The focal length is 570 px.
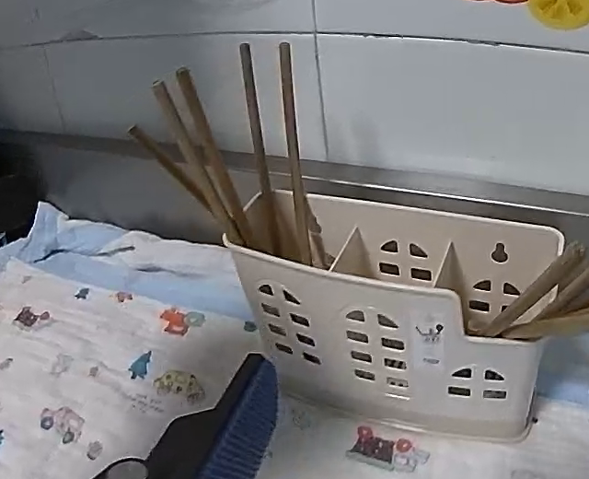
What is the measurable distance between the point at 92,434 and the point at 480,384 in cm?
29.8

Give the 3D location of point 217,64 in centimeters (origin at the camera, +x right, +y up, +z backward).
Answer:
(-6.9, 14.3, -45.8)

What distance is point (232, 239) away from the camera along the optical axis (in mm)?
344

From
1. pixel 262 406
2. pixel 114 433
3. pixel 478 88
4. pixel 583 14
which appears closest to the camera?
pixel 262 406

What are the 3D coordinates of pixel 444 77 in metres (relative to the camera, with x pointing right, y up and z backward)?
(0.102, 0.113, -0.375)

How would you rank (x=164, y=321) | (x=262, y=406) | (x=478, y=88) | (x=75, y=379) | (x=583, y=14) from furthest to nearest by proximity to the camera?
(x=164, y=321)
(x=75, y=379)
(x=478, y=88)
(x=583, y=14)
(x=262, y=406)

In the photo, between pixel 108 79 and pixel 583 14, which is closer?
pixel 583 14

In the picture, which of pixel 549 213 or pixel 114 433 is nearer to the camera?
pixel 549 213

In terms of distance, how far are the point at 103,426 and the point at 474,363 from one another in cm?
29.0

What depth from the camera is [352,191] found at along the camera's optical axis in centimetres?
43.6

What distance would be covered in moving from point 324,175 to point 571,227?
194 mm

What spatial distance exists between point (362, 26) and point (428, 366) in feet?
0.772

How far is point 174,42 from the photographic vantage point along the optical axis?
465mm

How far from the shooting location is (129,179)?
21.68 inches

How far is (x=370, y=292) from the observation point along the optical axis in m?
0.301

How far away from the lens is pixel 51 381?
466 mm

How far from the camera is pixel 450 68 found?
36.8cm

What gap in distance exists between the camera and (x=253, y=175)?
18.56 inches

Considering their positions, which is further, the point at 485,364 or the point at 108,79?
the point at 108,79

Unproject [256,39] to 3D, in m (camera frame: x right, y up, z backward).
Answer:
(-0.035, 0.155, -0.427)

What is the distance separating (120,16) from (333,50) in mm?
215

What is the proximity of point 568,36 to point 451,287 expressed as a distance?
18.0 centimetres

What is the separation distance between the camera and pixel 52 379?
469 millimetres
